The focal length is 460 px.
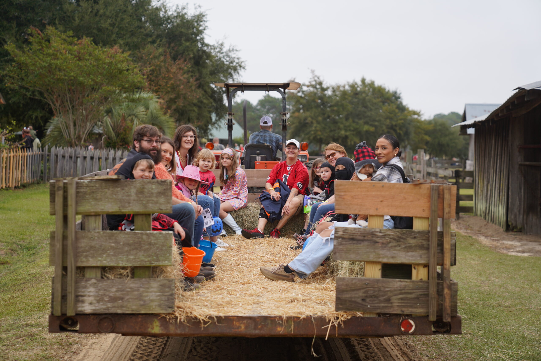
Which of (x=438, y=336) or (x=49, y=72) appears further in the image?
(x=49, y=72)

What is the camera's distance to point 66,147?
687 inches

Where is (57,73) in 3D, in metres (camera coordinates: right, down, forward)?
(-7.38, -3.69, 15.90)

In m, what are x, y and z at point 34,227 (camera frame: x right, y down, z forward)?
(-4.55, 0.90, 8.85)

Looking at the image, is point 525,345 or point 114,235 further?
point 525,345

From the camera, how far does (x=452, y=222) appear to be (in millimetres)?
12547

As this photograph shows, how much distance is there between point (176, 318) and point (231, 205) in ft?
13.2

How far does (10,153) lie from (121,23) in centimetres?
1300

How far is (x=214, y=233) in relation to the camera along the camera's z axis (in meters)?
5.48

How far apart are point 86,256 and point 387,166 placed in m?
2.34

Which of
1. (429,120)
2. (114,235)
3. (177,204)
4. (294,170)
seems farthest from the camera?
(429,120)

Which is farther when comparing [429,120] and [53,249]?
[429,120]

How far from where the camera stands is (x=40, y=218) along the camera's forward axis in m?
9.69

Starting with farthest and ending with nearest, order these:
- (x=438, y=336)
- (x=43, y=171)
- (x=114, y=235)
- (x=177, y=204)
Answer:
(x=43, y=171)
(x=438, y=336)
(x=177, y=204)
(x=114, y=235)

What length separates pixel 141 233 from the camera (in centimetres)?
263

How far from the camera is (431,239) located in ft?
8.79

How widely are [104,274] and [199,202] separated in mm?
2414

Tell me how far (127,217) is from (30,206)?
8941 millimetres

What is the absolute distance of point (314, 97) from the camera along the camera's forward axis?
43.0m

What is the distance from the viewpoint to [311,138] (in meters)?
43.1

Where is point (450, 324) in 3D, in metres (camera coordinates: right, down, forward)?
(1.09, 0.88, 2.79)

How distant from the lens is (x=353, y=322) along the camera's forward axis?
108 inches

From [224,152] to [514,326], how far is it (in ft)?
13.6
